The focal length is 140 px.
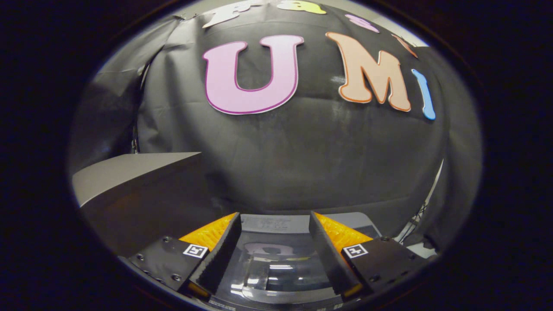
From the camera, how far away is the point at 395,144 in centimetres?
35.7

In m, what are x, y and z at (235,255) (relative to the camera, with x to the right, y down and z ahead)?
(-0.090, 0.222, 0.217)

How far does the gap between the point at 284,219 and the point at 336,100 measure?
0.383 meters

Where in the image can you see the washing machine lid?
(272, 270)

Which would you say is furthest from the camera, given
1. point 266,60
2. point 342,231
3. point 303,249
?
point 266,60

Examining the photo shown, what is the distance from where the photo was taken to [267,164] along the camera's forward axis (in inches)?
15.40

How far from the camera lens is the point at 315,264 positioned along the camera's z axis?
196 mm

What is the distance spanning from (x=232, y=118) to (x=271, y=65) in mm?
203

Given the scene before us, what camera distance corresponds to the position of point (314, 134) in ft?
1.177

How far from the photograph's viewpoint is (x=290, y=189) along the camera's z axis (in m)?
0.414

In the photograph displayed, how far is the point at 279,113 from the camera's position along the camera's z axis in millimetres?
345

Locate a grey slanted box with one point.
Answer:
(129,172)

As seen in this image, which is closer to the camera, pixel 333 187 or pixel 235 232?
pixel 235 232

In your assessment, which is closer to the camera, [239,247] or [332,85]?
[239,247]

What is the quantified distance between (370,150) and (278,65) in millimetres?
382

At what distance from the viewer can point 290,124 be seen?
353mm

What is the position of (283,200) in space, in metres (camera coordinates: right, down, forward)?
(0.011, 0.139, 0.426)

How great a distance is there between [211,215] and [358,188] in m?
0.444

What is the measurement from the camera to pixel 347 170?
38.9 centimetres
